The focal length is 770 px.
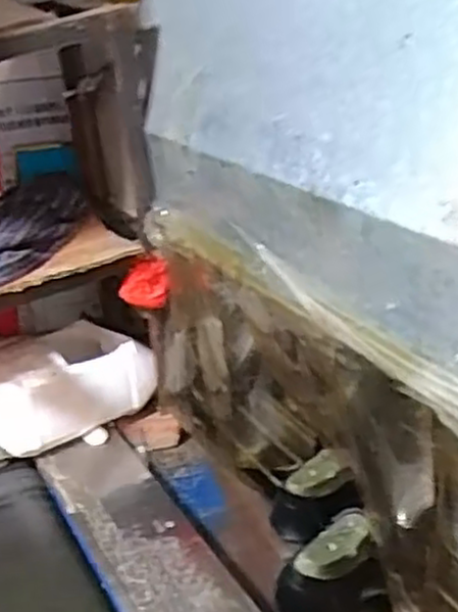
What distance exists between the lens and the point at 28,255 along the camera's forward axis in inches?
40.13

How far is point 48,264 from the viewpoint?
1032 mm

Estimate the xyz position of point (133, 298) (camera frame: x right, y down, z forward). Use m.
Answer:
(-0.132, -0.009, 1.058)

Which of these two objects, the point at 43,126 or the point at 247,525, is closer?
the point at 247,525

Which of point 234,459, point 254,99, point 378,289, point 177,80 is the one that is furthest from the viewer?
point 234,459

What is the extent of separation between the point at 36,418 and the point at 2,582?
0.890 ft

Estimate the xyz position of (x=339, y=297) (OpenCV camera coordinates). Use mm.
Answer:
(101, -6, 750)

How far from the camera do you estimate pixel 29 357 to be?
1107 mm

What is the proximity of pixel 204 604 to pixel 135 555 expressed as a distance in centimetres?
11.8

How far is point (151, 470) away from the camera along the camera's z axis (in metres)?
1.14

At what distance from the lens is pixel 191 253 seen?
3.281ft

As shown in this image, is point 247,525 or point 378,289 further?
point 247,525

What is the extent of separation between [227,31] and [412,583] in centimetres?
63.3

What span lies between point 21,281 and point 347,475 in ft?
1.59

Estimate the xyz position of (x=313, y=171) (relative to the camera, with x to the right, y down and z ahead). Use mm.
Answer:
(73, -118, 727)

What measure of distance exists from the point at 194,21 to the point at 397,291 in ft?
1.47

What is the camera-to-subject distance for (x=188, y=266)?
1.02 m

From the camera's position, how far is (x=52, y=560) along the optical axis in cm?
92.0

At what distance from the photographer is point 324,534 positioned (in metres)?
0.88

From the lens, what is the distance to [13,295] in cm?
98.4

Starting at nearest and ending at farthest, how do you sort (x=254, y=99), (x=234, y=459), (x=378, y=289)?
(x=378, y=289) → (x=254, y=99) → (x=234, y=459)

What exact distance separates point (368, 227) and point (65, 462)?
0.65 m

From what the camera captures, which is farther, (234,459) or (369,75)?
(234,459)
